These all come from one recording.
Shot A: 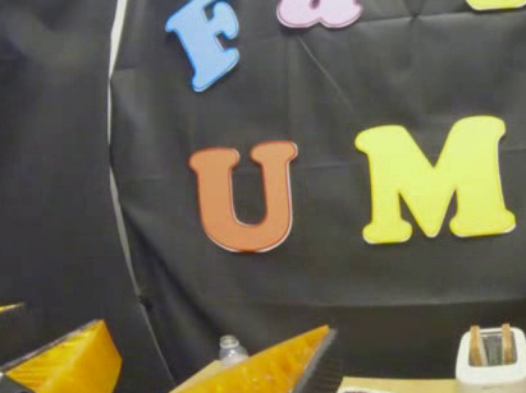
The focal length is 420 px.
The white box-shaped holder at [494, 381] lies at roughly 50.6cm from the camera.
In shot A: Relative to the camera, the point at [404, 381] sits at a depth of 81.8cm.
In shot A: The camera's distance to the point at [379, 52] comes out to 92.5cm.
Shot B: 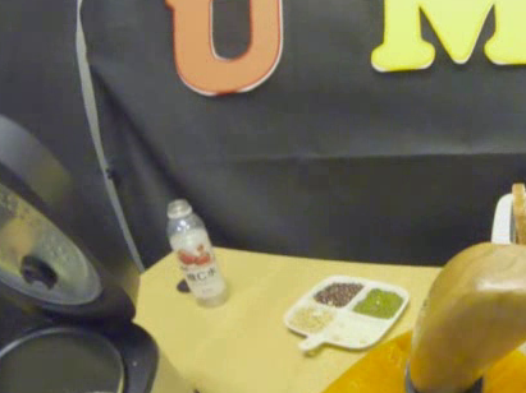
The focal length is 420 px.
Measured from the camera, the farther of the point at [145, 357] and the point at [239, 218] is the point at [239, 218].
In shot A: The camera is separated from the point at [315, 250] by 100.4cm.
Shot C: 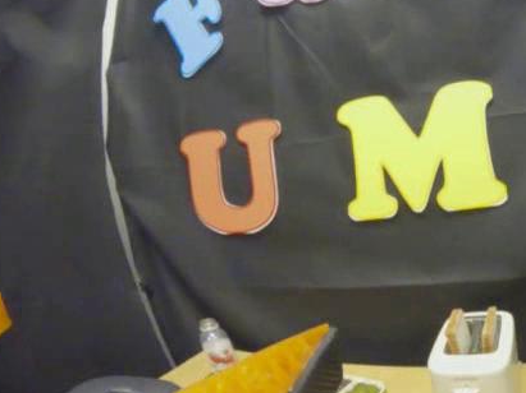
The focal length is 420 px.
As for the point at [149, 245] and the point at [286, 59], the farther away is the point at [149, 245].
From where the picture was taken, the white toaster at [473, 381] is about 46.3cm away.
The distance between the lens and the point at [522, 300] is 70.1cm.
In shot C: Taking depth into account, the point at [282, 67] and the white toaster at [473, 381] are 88.6cm apart.
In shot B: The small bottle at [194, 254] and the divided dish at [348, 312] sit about 24.7cm from each other.
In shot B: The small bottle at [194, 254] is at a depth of 62.1cm.
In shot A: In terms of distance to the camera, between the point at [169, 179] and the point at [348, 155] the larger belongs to the point at [169, 179].
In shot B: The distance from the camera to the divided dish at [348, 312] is 56.0cm.
